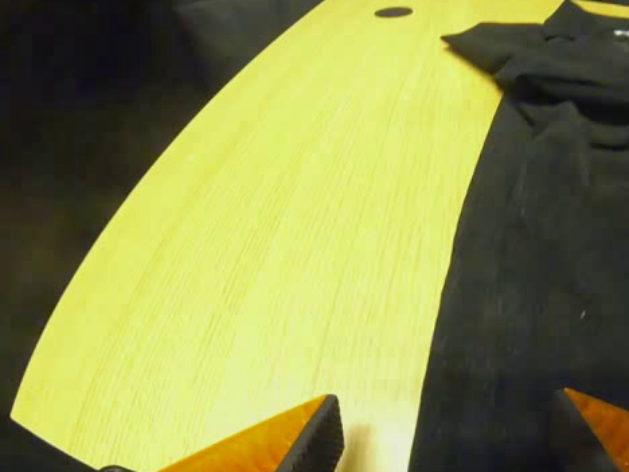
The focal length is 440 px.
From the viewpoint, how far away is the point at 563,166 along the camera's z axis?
211 millimetres

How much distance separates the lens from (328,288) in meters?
0.203

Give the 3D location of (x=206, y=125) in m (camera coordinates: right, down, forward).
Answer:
(-0.098, -0.104, 0.351)

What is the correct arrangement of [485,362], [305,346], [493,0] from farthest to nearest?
1. [493,0]
2. [305,346]
3. [485,362]

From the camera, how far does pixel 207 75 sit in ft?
3.071

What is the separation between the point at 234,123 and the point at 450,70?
0.648 ft

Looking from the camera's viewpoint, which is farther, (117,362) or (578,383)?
(117,362)

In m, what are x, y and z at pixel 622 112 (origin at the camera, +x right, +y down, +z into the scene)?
(0.207, -0.100, 0.225)

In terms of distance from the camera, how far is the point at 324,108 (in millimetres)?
330

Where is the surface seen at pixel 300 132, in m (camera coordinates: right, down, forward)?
(-0.013, -0.086, 0.309)

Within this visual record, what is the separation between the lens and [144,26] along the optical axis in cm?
71.9

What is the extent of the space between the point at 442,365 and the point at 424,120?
8.09 inches

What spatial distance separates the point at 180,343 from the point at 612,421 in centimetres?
18.5

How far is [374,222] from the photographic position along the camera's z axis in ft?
0.745

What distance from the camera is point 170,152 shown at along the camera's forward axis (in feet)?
1.085

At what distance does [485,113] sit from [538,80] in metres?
0.049

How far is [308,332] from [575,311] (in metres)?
0.119

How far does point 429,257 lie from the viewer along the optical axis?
0.662ft

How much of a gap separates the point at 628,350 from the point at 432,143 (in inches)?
7.53

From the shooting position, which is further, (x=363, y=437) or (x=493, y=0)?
(x=493, y=0)

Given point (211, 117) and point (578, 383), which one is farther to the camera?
point (211, 117)

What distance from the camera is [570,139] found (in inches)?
8.61

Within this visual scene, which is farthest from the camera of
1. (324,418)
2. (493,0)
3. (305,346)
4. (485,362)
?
(493,0)
